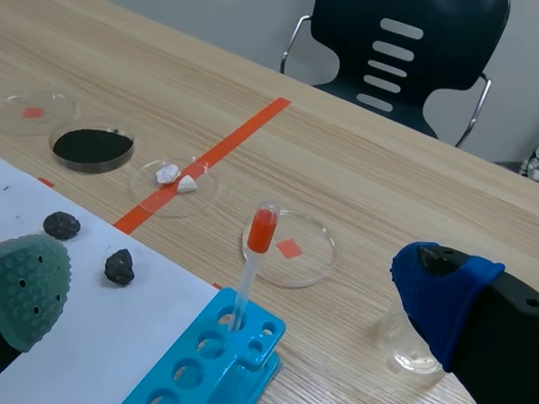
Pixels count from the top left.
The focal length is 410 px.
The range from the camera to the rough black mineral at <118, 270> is 32.7cm.
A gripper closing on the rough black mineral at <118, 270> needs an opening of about 2.3cm.
